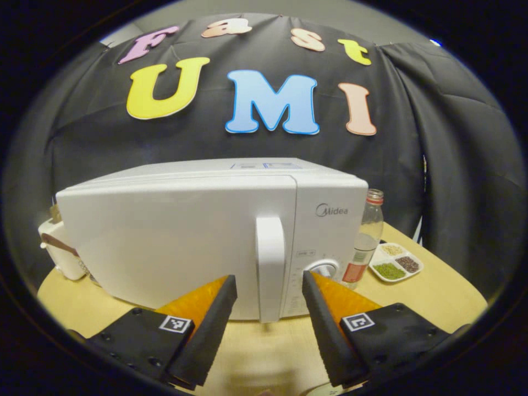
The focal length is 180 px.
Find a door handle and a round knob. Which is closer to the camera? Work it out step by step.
Door handle: pixel (270, 264), depth: about 13.7 cm
Round knob: pixel (323, 269), depth: about 17.4 cm
Compare the depths: 13.7 < 17.4
Closer to the camera: door handle
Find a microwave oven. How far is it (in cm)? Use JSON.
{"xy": [212, 236], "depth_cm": 16.0}
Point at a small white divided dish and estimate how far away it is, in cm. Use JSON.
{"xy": [396, 263], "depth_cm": 35.1}
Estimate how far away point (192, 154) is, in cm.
53.7
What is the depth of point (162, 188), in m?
0.14
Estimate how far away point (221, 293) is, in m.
0.11
